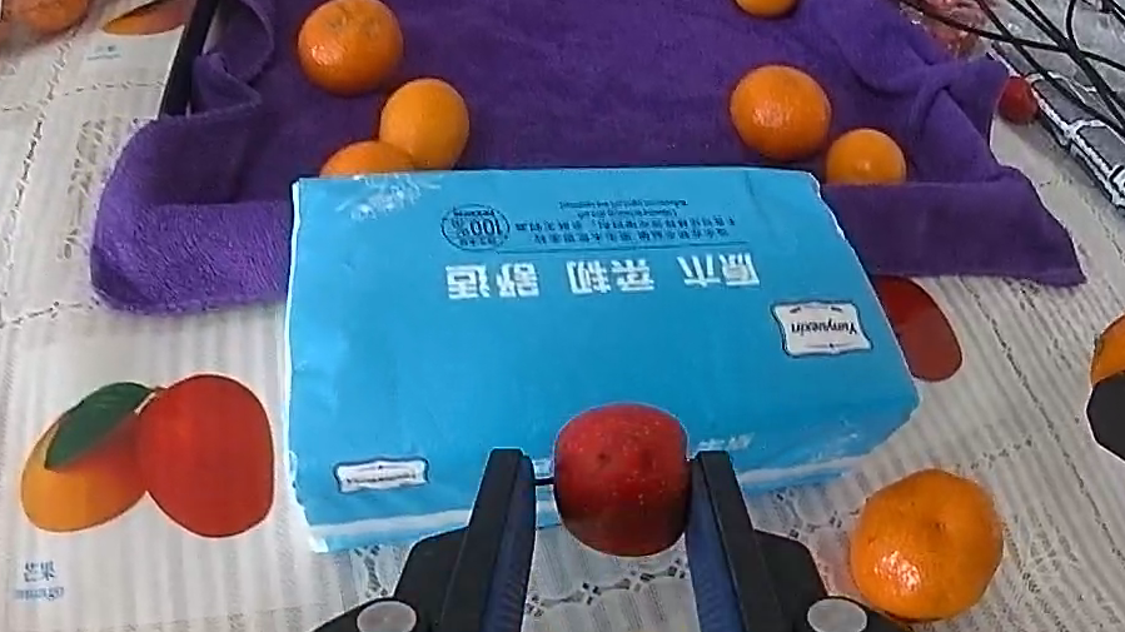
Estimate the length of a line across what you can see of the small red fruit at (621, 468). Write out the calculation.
Physical size: about 2.4 cm
Opposite edges: (621, 403), (621, 555)
Size in the image = 555 - 403 = 152 px
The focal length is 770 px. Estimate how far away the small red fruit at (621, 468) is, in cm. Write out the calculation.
Distance = focal length * physical size / size in the image = 770 * 2.4 / 152 = 12.2 cm
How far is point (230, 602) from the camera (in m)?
0.171
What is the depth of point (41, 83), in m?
0.273
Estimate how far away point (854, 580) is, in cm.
19.6
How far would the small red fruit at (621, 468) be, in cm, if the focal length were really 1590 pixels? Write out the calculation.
Distance = focal length * physical size / size in the image = 1590 * 2.4 / 152 = 25.1 cm
